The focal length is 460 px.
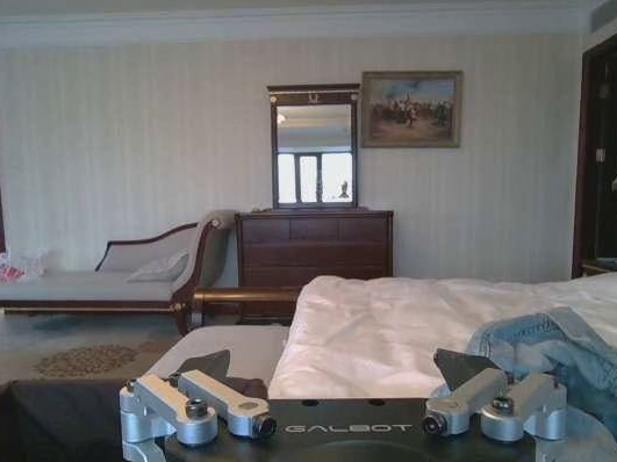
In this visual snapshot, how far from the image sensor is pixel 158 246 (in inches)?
149.73

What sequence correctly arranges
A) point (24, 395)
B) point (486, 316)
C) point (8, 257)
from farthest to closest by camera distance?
point (8, 257), point (486, 316), point (24, 395)

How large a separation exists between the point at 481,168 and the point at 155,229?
9.245 ft

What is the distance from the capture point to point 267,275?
3442 mm

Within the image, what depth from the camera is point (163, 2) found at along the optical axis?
3.626 metres

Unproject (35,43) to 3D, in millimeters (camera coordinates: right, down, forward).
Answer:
(-2278, -1564, 3881)

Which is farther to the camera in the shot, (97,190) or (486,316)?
(97,190)

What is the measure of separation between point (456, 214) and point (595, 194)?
1107 millimetres

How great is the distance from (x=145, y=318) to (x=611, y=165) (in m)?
3.940

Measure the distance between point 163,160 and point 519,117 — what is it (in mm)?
3006

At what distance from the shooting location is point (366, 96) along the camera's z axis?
3.833 meters

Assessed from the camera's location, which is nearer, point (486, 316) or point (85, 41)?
point (486, 316)

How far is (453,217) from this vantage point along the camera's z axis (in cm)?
389.4

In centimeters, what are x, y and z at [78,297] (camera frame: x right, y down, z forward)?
(-164.1, 47.7, 323.9)

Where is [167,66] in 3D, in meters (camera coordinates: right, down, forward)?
(-1.169, -1.365, 3.871)

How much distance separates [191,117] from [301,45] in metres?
1.091

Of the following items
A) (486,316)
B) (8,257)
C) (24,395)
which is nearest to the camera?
(24,395)

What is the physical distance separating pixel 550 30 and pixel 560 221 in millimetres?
1559

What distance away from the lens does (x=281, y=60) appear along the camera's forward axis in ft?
12.630

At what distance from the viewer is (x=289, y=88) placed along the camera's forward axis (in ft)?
12.455

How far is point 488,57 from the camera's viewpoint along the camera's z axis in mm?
3812

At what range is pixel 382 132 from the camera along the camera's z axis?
3.852 m
